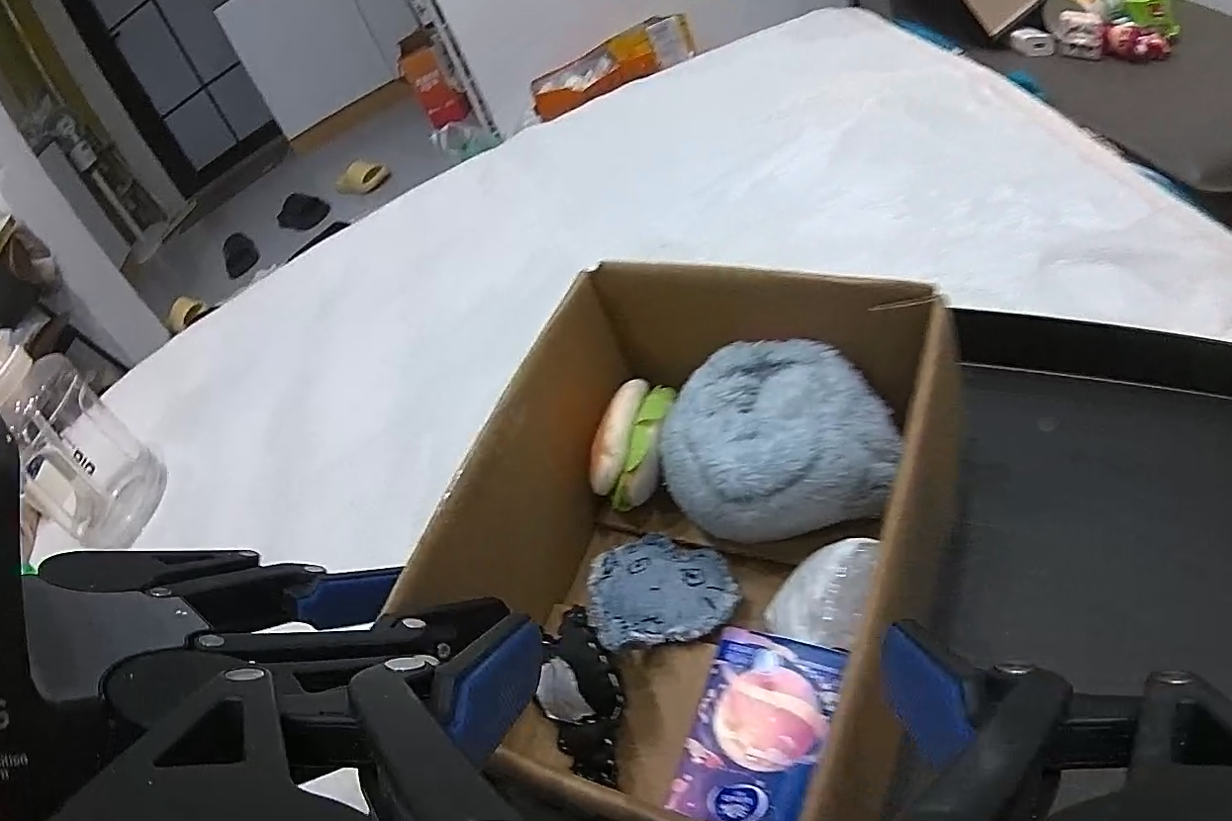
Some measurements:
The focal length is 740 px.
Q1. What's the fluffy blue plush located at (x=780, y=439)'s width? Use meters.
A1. Roughly 0.089 m.

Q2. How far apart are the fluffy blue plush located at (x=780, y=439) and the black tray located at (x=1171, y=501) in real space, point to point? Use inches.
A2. Roughly 7.0 in.

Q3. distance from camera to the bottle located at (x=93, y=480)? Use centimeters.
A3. Roughly 45.7 cm.

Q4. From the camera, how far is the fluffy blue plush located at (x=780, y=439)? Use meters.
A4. Roughly 0.258 m.

